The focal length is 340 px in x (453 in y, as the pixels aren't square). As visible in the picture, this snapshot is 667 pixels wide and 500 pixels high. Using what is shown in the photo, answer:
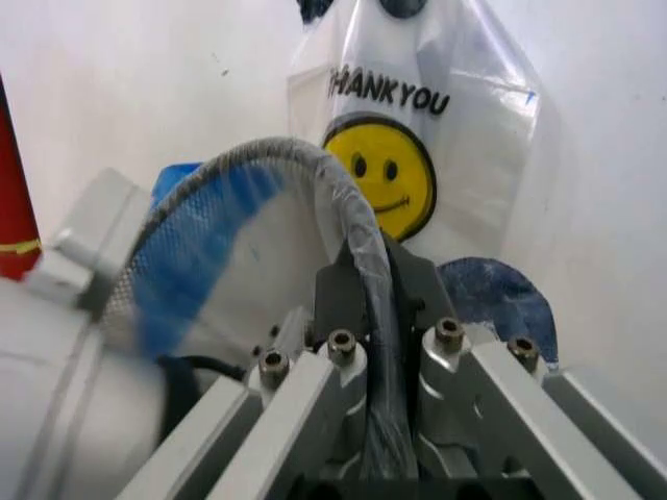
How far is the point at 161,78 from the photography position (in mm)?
508

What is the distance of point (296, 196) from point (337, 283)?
67mm

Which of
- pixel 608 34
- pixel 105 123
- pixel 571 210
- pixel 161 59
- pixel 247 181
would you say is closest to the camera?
pixel 247 181

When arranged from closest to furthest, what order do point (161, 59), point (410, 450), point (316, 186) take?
1. point (410, 450)
2. point (316, 186)
3. point (161, 59)

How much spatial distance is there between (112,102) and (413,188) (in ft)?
1.66

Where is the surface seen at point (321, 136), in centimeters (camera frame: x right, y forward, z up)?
(-0.9, 36.5, 9.3)

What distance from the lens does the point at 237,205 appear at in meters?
0.18

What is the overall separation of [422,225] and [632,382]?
262 mm

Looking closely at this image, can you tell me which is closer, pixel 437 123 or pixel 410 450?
pixel 410 450

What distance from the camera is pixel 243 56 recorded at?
446mm

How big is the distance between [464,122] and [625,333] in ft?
0.81

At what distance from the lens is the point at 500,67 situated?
318mm

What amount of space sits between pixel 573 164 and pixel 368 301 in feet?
1.12

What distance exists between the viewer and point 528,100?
30.7 centimetres

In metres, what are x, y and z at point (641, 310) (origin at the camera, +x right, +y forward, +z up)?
(0.324, 0.349, -0.046)

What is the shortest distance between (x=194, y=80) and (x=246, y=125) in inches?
3.75

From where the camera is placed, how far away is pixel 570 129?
33.0cm

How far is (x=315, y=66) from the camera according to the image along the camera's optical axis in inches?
15.11

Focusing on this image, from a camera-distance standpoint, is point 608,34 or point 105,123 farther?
point 105,123

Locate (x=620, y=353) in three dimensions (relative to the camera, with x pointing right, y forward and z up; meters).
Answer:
(0.318, 0.367, -0.084)

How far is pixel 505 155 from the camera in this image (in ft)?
1.08

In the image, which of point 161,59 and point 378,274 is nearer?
point 378,274

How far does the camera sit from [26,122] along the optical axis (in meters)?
0.66
